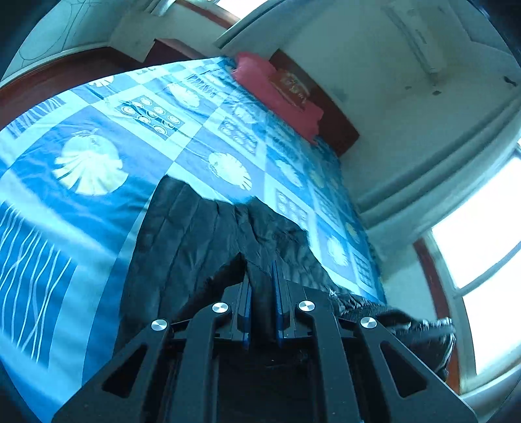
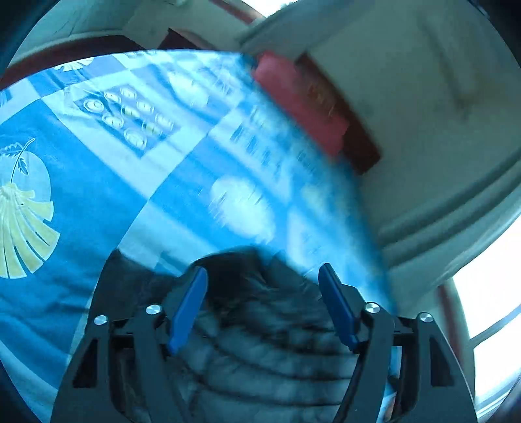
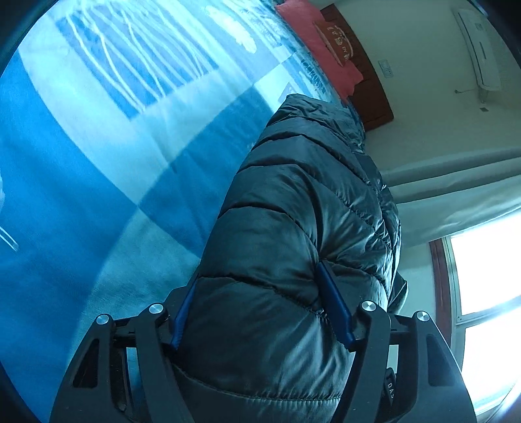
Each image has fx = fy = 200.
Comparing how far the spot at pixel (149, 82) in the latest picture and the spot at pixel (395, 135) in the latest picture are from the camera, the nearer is the spot at pixel (149, 82) in the latest picture.
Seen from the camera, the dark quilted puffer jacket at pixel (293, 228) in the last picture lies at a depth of 111 mm.
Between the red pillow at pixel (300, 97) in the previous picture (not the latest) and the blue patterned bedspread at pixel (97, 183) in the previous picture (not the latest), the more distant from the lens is the red pillow.
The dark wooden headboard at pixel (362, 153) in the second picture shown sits 1559 mm from the camera.
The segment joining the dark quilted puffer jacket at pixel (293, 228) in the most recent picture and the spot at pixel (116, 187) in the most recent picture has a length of 109 mm.
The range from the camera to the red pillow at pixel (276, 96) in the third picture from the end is 1183 mm.
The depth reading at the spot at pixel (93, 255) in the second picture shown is 132 mm.
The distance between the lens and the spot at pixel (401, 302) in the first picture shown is 775 mm.
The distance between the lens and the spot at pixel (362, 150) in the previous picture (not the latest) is 1544 mm.
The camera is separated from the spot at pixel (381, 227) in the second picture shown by 1053 mm.
